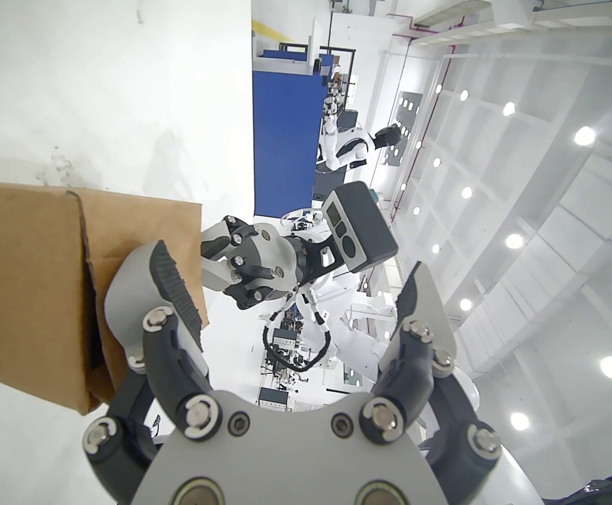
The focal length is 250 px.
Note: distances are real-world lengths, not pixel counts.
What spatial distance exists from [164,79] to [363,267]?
0.239 m

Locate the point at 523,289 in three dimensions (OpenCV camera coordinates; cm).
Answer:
(372.5, 63.0, 421.3)

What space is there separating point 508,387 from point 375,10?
825.3 cm

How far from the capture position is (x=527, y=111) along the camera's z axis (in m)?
4.230

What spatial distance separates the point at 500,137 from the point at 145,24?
629.0cm

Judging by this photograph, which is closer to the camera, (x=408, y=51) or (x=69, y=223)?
(x=69, y=223)

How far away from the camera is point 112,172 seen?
0.548 feet

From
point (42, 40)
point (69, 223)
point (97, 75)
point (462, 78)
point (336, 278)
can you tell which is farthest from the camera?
point (462, 78)

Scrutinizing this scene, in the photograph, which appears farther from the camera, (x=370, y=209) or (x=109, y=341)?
(x=370, y=209)

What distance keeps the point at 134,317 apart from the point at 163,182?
199 millimetres

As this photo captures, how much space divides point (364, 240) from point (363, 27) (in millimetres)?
7648

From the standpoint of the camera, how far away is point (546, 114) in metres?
3.903

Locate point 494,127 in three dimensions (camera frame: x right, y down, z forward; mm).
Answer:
(3736, -2481, 4854)

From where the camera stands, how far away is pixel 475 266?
5.151 metres

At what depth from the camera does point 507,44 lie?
14.986ft

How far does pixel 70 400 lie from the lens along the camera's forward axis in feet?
0.258

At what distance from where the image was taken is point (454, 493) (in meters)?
0.054

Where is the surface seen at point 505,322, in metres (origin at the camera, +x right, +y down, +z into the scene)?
(3.595, 1.250, 4.431)

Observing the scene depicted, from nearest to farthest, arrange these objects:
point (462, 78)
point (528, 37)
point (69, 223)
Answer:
point (69, 223)
point (528, 37)
point (462, 78)

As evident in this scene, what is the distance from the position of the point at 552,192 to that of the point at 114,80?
19.002 ft

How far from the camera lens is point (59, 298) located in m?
0.072

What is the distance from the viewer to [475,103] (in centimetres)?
529.9

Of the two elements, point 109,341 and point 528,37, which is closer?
point 109,341
